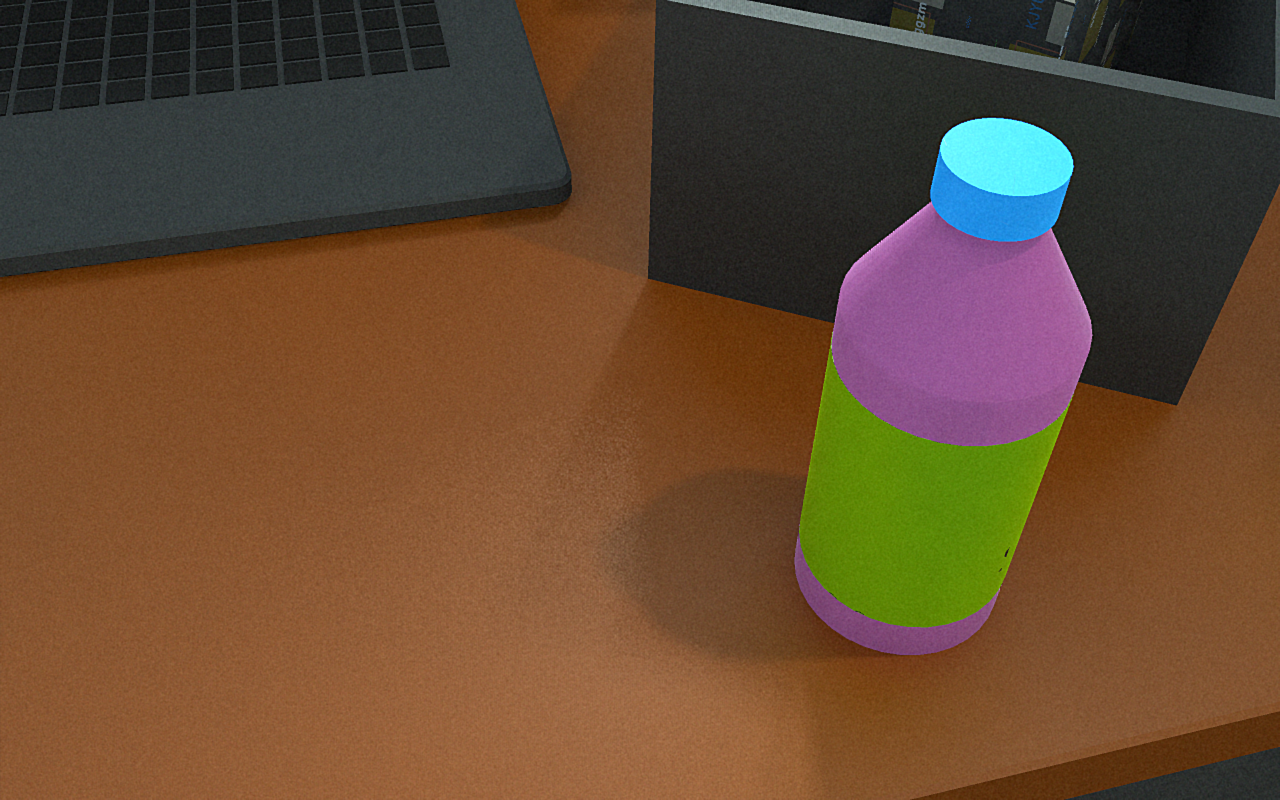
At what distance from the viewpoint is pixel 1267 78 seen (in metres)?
0.41

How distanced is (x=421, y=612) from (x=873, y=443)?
0.499ft

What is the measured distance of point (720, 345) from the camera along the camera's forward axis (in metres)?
0.48

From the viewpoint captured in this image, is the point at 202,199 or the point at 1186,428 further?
the point at 202,199

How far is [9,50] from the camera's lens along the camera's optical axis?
0.59 meters

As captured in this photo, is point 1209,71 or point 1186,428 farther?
point 1209,71

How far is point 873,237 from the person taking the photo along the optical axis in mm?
457

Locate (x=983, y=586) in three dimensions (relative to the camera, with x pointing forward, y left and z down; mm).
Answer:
(373, -99, 54)

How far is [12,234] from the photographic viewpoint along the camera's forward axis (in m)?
0.50

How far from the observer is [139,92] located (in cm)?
56.6

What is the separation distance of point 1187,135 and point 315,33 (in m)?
0.39

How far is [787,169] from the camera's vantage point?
0.45 metres

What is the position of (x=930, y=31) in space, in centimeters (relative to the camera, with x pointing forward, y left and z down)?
(50.0, -11.2, -14.2)

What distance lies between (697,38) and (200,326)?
0.697 feet

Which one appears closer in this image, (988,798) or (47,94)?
(988,798)

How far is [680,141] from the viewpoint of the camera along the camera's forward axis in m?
0.46

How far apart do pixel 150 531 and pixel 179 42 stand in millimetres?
276
